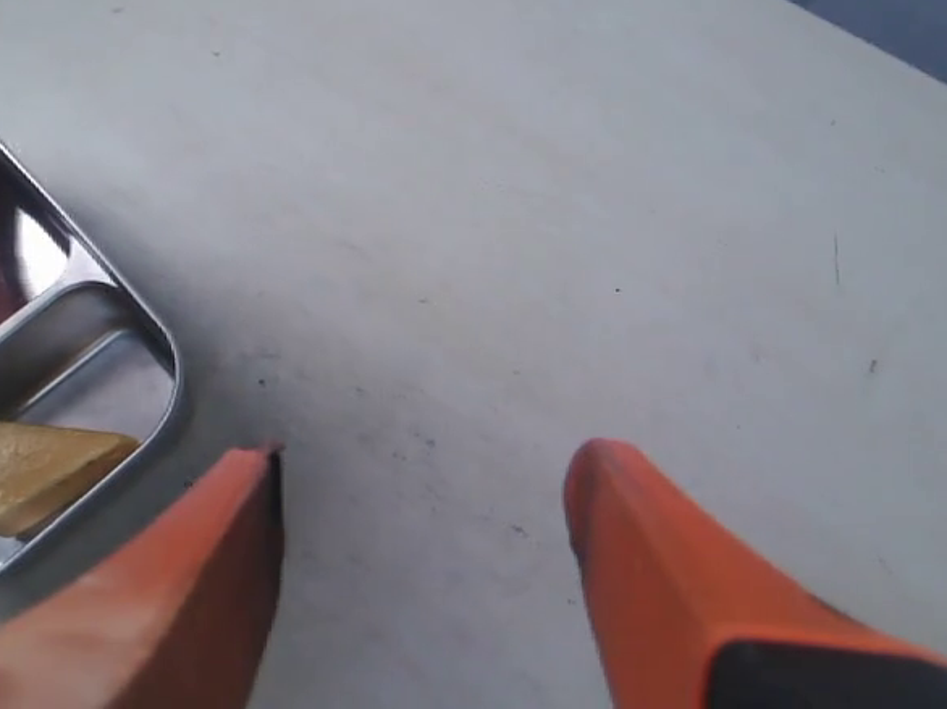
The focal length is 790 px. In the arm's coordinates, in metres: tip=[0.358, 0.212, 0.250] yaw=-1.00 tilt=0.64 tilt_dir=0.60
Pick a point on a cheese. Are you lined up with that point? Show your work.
Cheese: at (31, 470)
Where the gripper would land if lowered vertically: (437, 516)
Gap right in the image ≈ -0.174 m
Gap up in the image ≈ 0.017 m
Image right, in the arm's axes = (cos(yaw), sin(yaw)) = (cos(-1.00), sin(-1.00)) = (0.540, -0.841)
Image up, in the arm's axes = (-sin(yaw), cos(yaw)) = (0.841, 0.540)
Move = gap right × image right + gap up × image up = -0.174 × (0.540, -0.841) + 0.017 × (0.841, 0.540) = (-0.080, 0.156) m
New position = tip + move = (0.358, 0.212) + (-0.080, 0.156) = (0.278, 0.368) m
Length of the move = √((-0.080)² + 0.156²) = 0.175 m
Lined up (within 0.02 m)? 0.175 ≥ 0.02, so no
